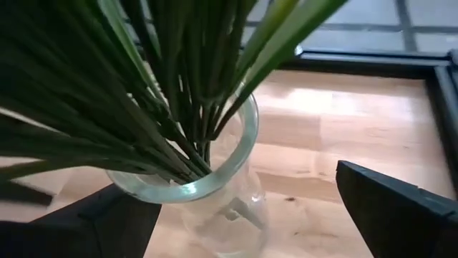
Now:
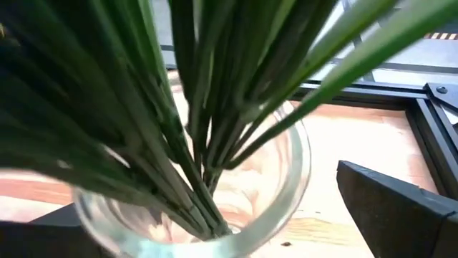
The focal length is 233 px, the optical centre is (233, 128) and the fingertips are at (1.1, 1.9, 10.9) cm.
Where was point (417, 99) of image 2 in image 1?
[436, 67]
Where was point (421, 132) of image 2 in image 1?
[436, 101]
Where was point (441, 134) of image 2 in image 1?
[455, 102]
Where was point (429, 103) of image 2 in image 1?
[450, 70]
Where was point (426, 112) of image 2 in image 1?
[442, 81]
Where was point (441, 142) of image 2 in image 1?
[454, 110]
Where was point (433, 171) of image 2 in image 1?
[443, 138]
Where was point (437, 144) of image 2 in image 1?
[450, 112]
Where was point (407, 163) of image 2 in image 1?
[416, 130]
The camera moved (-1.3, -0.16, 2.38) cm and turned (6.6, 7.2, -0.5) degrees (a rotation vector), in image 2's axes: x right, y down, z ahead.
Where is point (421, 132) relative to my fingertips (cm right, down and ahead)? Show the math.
In image 1: (436, 101)
Lens distortion: small
Corrected for the turn = (436, 101) rotated by (-6.6, -7.2, 0.5) degrees = (388, 131)
Shift in x = 388 - 421 = -33 px
Pixels from centre = 388 - 233 = 155 px
Depth = (focal length · move right - pixels from centre · move ahead) / shift = (233 · (-1.3) - 155 · 2.38) / (-33) = (-302.9 - 368.9) / (-33) = -671.8 / (-33) = 20.4 cm
Right of the camera = (x - centre x) · depth / focal length = (421 - 233) · 20.4 / 233 = 16.5 cm
Down from the camera = (y - centre y) · depth / focal length = (132 - 128) · 20.4 / 233 = 0.4 cm
From the fingertips = (right, down, depth) - fingertips = (16.5, 0.4, 20.4) - (1.1, 1.9, 10.9) = (15.4, -1.5, 9.5) cm
Between the fingers? no
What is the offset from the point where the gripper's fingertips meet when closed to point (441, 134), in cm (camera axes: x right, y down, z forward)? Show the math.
In image 1: (455, 102)
Lens distortion: small
Corrected for the turn = (455, 102) rotated by (-6.6, -7.2, 0.5) degrees = (404, 132)
Shift in x = 404 - 441 = -37 px
Pixels from centre = 404 - 233 = 171 px
Depth = (focal length · move right - pixels from centre · move ahead) / shift = (233 · (-1.3) - 171 · 2.38) / (-37) = (-302.9 - 406.98) / (-37) = -709.88 / (-37) = 19.2 cm
Right of the camera ≈ 17.4 cm
Down from the camera ≈ 0.5 cm
From the fingertips = (right, down, depth) - fingertips = (17.4, 0.5, 19.2) - (1.1, 1.9, 10.9) = (16.3, -1.4, 8.3) cm
Between the fingers? no
